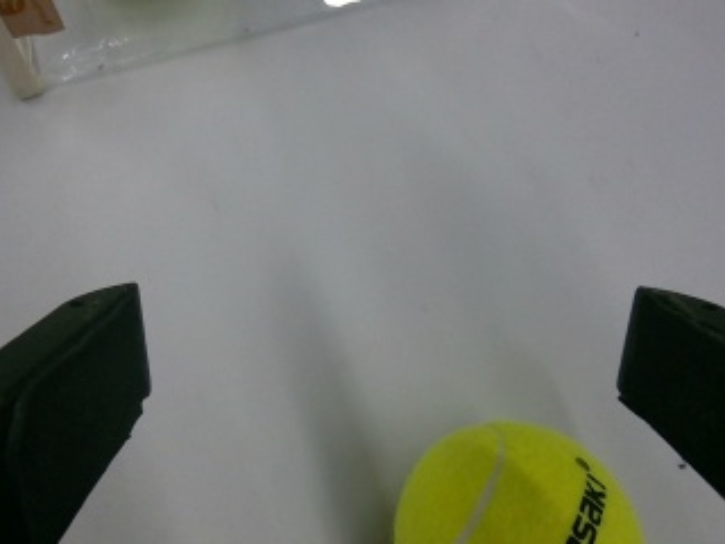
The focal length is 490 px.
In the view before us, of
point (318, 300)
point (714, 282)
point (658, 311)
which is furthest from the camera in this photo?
point (714, 282)

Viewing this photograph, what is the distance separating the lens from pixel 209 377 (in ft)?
0.577

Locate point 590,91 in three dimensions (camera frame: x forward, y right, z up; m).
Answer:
(0.231, 0.105, 0.083)

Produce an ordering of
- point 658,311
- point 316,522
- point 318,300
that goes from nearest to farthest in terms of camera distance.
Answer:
point 658,311 → point 316,522 → point 318,300

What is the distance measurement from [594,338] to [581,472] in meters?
0.085

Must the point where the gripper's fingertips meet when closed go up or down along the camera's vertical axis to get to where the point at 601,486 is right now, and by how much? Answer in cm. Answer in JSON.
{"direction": "down", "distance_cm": 4.7}

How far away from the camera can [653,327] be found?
8.3 centimetres

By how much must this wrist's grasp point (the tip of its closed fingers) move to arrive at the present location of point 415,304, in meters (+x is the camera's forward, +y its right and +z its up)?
(0.080, 0.017, -0.006)

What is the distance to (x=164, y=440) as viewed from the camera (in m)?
0.168

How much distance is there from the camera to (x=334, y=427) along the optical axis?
0.579 feet

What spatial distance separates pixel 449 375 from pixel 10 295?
16.6 centimetres

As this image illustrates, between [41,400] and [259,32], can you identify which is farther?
[259,32]

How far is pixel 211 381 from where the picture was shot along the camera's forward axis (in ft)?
0.576

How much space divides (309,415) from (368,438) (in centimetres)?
2.3

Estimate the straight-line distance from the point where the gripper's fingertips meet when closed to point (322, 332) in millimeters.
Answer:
77

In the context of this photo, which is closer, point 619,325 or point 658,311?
point 658,311

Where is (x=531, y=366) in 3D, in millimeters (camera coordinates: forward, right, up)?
(192, 65, -36)

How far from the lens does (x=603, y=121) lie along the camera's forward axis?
22.8 centimetres

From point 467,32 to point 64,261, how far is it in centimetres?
20.1

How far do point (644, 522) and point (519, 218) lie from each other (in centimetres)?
12.2

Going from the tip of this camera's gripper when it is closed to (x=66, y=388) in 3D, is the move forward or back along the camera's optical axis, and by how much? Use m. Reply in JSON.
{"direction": "back", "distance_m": 0.050}

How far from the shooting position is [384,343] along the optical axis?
18.7 cm

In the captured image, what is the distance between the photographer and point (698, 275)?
21.2 centimetres

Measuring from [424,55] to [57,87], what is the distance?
0.160 meters

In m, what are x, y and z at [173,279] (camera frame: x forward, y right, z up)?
(0.184, -0.072, -0.003)

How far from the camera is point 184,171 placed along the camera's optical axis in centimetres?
19.7

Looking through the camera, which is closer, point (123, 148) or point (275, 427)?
point (275, 427)
